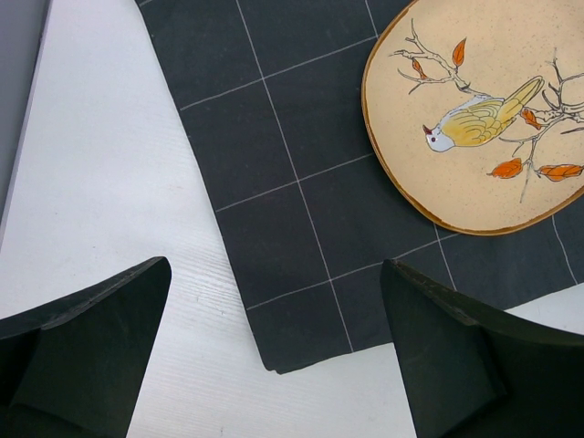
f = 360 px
<question>Which way, and how far, should the hand shift sideways to be centered on the bird-painted plate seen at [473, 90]?</question>
<answer>Looks like 15.3 centimetres to the right.</answer>
<question>What's the approach distance from the fingertips to the bird-painted plate?</question>
<answer>Around 18.1 centimetres to go.</answer>
